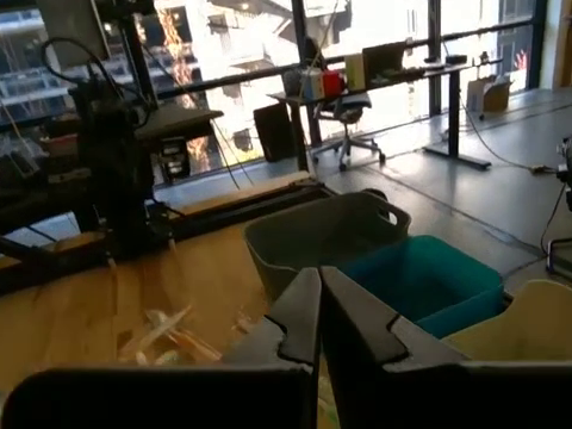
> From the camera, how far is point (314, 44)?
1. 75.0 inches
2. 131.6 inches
2.
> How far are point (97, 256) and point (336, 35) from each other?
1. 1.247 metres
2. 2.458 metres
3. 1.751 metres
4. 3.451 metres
4.
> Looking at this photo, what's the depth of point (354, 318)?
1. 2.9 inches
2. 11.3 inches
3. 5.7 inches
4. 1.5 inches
1.
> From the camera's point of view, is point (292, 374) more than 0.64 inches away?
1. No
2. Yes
2.
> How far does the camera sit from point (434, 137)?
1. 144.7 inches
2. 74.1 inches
1.
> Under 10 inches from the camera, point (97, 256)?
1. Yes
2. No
2.
